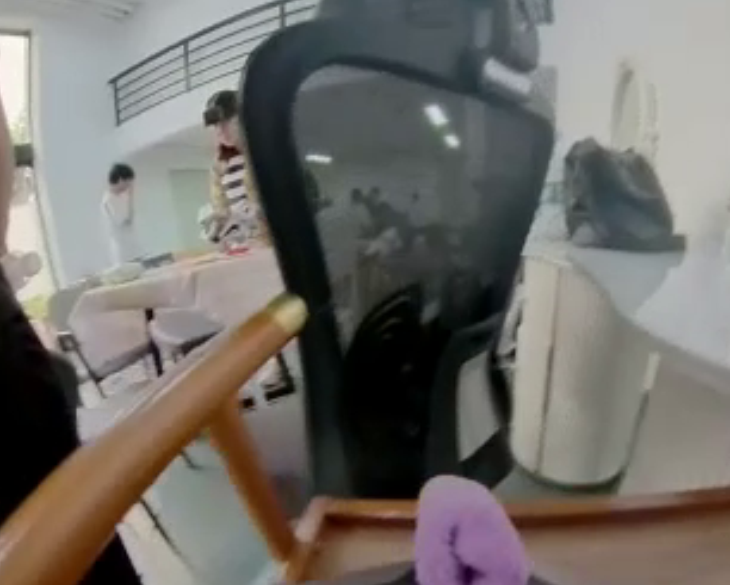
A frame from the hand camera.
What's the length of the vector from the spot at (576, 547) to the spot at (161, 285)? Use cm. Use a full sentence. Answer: distance from the spot at (576, 547) to the spot at (161, 285) is roughly 133 centimeters
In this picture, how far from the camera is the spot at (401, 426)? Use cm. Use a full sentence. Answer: The distance from the camera to the spot at (401, 426) is 47 centimeters.
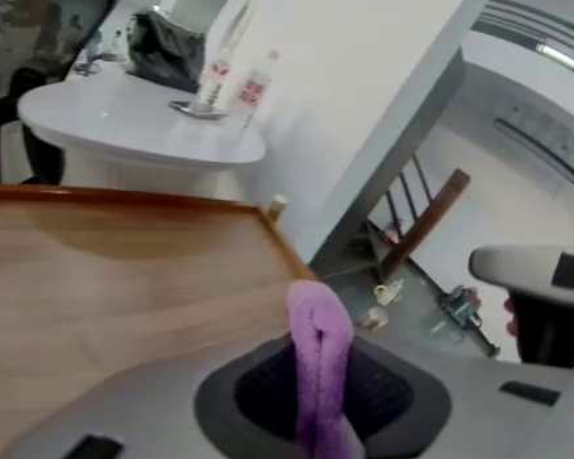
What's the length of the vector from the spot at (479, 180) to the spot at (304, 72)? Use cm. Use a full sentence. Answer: distance from the spot at (479, 180) to the spot at (304, 72) is roughly 276 centimeters
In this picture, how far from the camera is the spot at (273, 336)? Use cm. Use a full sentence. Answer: The distance from the camera to the spot at (273, 336) is 19 centimeters.
